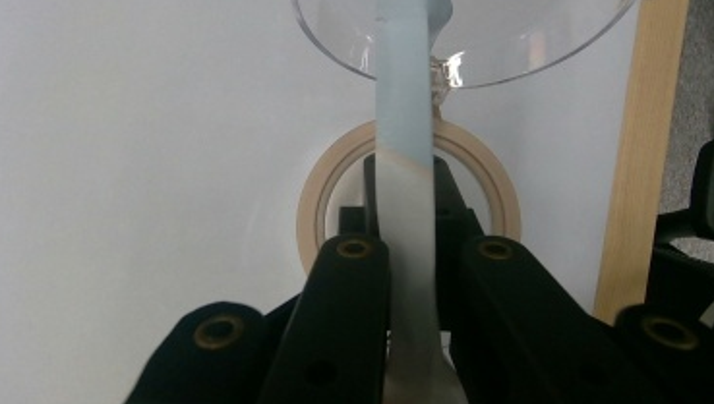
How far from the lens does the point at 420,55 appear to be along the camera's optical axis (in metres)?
0.089

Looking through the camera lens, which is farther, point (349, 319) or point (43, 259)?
point (43, 259)

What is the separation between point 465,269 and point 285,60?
0.199 metres

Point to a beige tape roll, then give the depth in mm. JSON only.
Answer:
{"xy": [308, 217], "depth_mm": 145}

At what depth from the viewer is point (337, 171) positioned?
146mm

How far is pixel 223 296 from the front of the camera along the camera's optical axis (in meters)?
0.232

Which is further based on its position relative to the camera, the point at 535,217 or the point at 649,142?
the point at 649,142

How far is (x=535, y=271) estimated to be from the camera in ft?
0.234

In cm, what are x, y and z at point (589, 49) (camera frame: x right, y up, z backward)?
(14.6, 9.6, -25.5)

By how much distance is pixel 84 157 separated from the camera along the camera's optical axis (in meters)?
0.231

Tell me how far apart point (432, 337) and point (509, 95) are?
20.5 centimetres

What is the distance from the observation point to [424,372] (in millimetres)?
83

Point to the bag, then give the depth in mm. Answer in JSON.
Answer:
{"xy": [403, 89], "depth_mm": 89}

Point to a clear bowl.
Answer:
(546, 22)

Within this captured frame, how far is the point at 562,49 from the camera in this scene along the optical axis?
112 millimetres

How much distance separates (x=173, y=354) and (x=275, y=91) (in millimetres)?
201

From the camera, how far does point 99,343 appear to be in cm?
22.7

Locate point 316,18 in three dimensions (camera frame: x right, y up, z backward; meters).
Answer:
(-0.010, 0.048, -0.107)

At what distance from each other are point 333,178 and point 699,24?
50.31 inches

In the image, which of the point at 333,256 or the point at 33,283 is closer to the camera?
the point at 333,256
